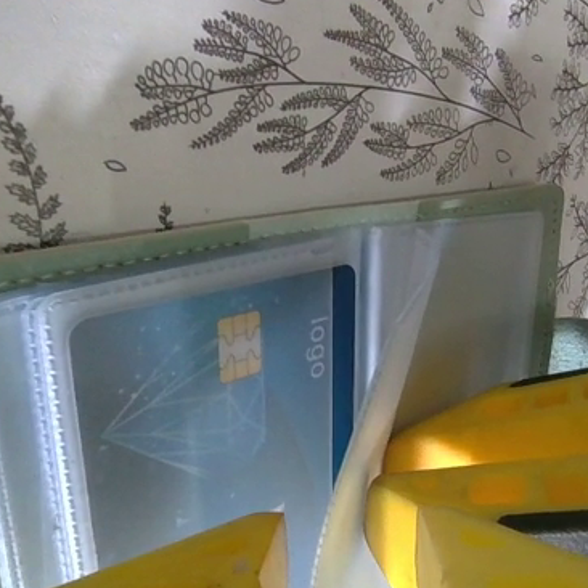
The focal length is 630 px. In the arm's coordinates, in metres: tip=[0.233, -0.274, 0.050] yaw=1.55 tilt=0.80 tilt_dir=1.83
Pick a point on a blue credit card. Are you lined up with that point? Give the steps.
Blue credit card: at (216, 389)
Spot straight below the gripper: (255, 482)
Offset right in the picture ≈ -0.007 m
Offset up in the picture ≈ 0.020 m
Picture right, in the arm's axes = (cos(yaw), sin(yaw)) = (cos(1.55), sin(1.55)) = (0.021, 1.000)
Picture up, in the arm's axes = (-sin(yaw), cos(yaw)) = (-1.000, 0.021)
Move = offset right × picture right + offset up × picture up = -0.007 × (0.021, 1.000) + 0.020 × (-1.000, 0.021) = (-0.020, -0.007) m
Goal = tip + move = (0.233, -0.274) + (-0.020, -0.007) = (0.213, -0.281) m
Length of the move = √((-0.020)² + (-0.007)²) = 0.021 m
Lined up (within 0.02 m)? 0.021 ≥ 0.02, so no
